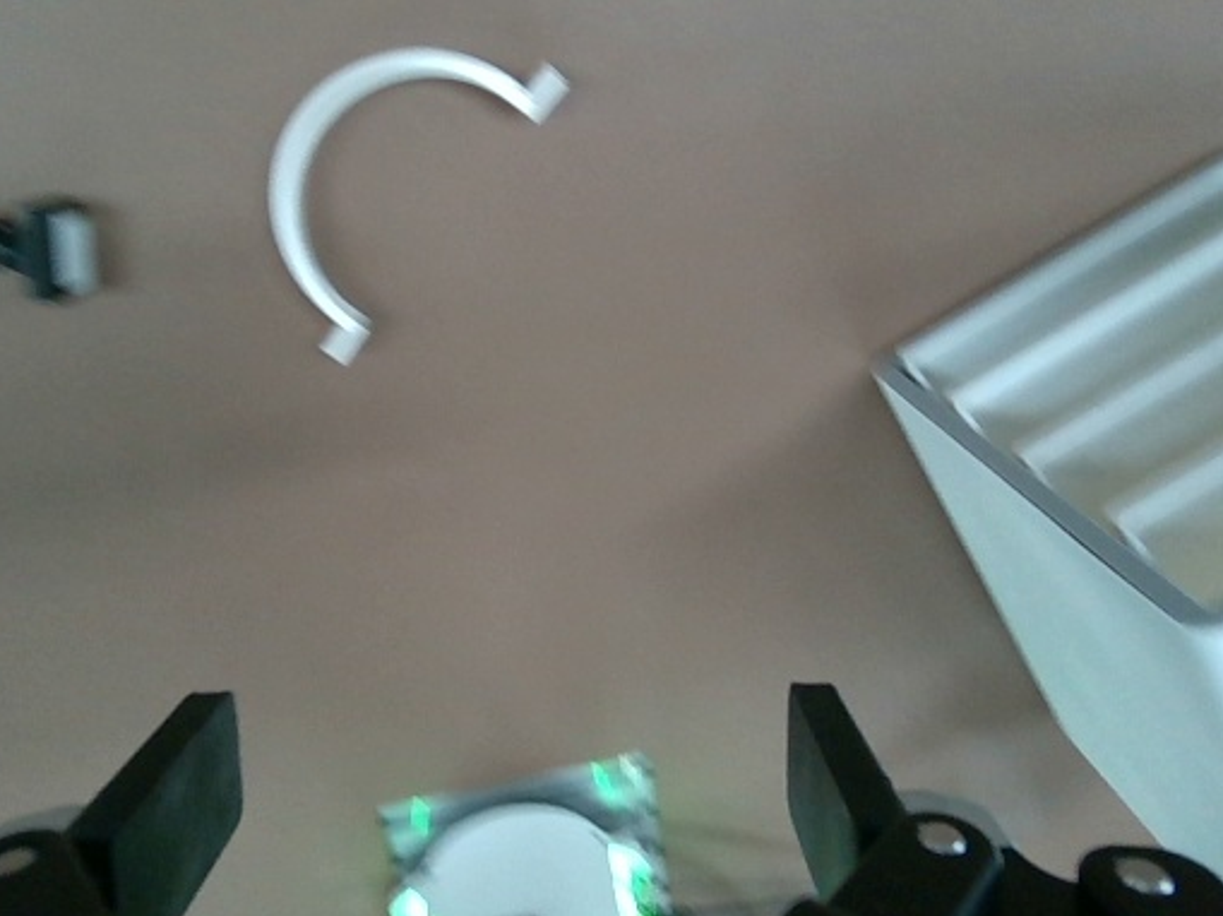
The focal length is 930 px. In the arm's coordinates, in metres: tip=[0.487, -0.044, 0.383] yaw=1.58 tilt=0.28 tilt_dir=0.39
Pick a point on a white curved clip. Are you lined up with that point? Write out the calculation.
White curved clip: at (407, 66)
Where the gripper would land: (482, 233)
Gap right in the image ≈ -0.034 m
Gap up in the image ≈ 0.092 m
Image right, in the arm's axes = (cos(yaw), sin(yaw)) = (cos(1.58), sin(1.58)) = (-0.009, 1.000)
Image up, in the arm's axes = (-sin(yaw), cos(yaw)) = (-1.000, -0.009)
Move = gap right × image right + gap up × image up = -0.034 × (-0.009, 1.000) + 0.092 × (-1.000, -0.009) = (-0.092, -0.035) m
New position = tip + move = (0.487, -0.044) + (-0.092, -0.035) = (0.395, -0.079) m
Distance to move = √((-0.092)² + (-0.035)²) = 0.098 m
Lined up (within 0.02 m)? 0.098 ≥ 0.02, so no
